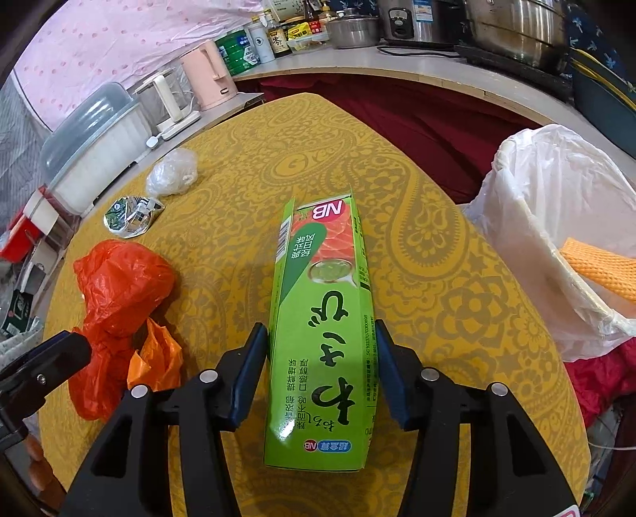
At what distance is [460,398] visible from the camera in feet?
0.201

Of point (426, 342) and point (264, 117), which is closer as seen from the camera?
point (426, 342)

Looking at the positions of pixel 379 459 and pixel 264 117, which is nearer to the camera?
pixel 379 459

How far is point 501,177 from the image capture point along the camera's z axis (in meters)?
0.148

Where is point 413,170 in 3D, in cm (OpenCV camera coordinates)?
(8.1, -8.4, 19.2)

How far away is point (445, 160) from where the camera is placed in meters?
0.491

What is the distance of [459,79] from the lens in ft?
0.836

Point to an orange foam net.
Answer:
[596,271]

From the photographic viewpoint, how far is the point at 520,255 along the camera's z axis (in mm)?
132

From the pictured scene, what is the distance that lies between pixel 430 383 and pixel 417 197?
14.2cm

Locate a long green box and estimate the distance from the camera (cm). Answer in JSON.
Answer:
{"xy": [322, 318], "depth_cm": 11.0}

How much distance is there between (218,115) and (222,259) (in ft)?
1.942

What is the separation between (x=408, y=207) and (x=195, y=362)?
0.185 metres

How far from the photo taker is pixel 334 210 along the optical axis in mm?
147

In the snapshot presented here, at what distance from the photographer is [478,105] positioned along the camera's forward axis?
0.264 meters

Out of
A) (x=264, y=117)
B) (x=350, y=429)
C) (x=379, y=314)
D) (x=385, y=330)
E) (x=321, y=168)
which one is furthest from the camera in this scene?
(x=264, y=117)

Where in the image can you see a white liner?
(557,179)

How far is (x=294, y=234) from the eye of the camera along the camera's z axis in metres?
0.146

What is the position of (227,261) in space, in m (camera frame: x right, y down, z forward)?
(-0.071, -0.005, 0.181)

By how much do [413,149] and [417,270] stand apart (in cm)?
52.4
